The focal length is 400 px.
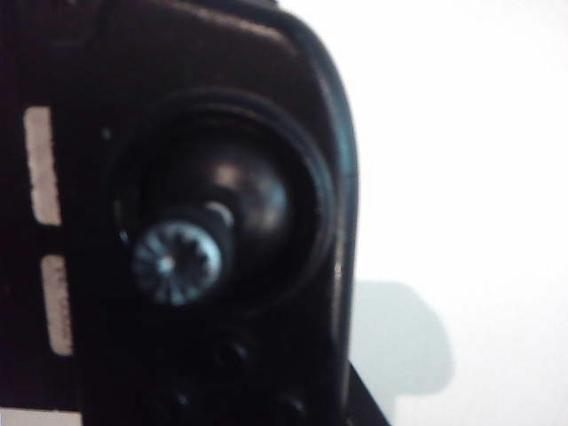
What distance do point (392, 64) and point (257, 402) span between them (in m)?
0.073

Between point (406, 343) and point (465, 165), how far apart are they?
0.052 m

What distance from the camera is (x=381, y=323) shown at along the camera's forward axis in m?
0.113

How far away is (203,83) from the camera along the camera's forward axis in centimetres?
5.7

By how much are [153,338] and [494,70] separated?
0.087 meters

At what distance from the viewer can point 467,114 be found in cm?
9.1

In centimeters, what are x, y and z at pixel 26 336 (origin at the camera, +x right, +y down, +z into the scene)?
(-5.0, 2.4, 7.7)

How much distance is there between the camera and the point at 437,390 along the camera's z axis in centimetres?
12.0

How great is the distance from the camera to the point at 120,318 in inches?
2.55

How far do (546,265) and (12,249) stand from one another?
11.9cm

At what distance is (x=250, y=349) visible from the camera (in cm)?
6.6

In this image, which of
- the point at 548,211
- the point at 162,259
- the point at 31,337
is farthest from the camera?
the point at 548,211

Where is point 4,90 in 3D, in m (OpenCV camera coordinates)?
(-0.043, -0.018, 0.061)

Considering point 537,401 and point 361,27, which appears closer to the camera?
point 361,27

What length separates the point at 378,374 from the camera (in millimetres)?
119

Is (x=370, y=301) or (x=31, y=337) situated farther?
(x=370, y=301)

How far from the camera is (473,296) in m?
0.107

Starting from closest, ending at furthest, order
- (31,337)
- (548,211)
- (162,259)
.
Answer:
(162,259) < (31,337) < (548,211)

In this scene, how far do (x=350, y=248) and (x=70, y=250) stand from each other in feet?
0.142

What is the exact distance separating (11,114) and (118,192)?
2.1 cm

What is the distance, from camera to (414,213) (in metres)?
0.100

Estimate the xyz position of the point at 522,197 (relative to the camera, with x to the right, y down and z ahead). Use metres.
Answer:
(0.056, -0.003, 0.097)

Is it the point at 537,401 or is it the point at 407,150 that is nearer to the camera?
the point at 407,150
